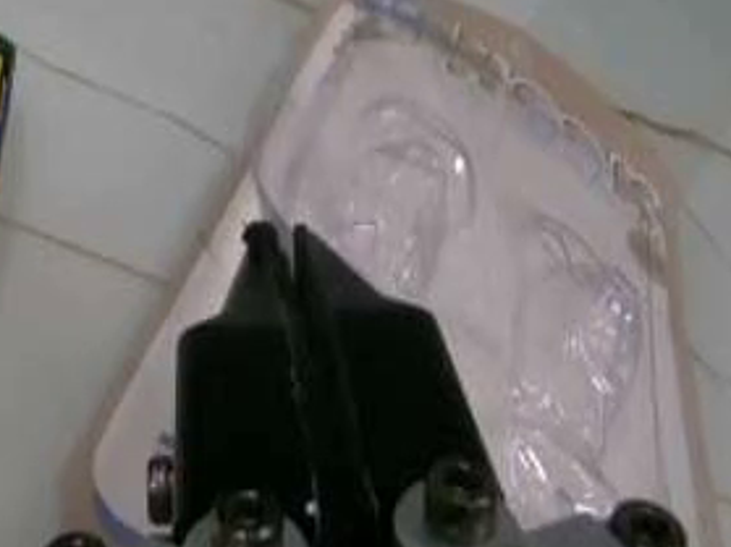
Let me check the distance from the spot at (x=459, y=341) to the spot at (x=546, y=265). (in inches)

around 1.5 inches

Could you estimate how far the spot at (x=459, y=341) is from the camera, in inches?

around 7.4 inches

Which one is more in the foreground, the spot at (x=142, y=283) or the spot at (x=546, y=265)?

the spot at (x=142, y=283)

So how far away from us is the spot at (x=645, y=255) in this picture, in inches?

around 9.7 inches

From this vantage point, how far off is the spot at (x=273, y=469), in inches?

around 3.9 inches

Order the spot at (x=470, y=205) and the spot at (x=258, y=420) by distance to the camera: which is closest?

the spot at (x=258, y=420)

